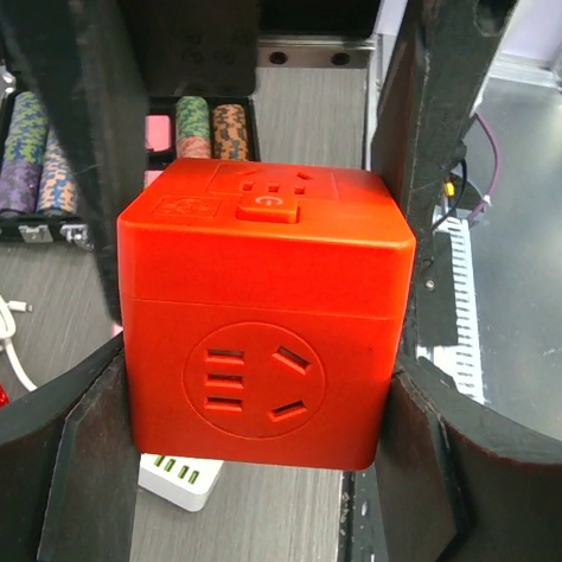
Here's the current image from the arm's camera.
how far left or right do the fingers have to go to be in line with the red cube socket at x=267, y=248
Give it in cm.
right 0.2
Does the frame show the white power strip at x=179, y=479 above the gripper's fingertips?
no
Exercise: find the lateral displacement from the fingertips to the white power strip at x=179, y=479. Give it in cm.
left 0.5
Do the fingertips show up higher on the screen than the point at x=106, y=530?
yes
